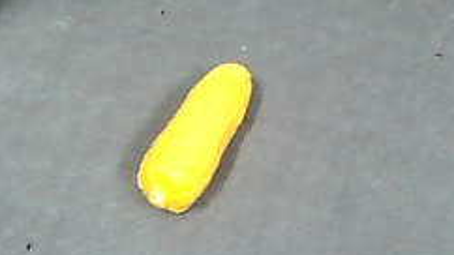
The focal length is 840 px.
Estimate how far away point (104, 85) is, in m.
0.62
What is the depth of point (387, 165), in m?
0.59
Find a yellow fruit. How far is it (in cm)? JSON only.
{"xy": [181, 164], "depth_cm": 53.4}
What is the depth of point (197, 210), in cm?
55.8
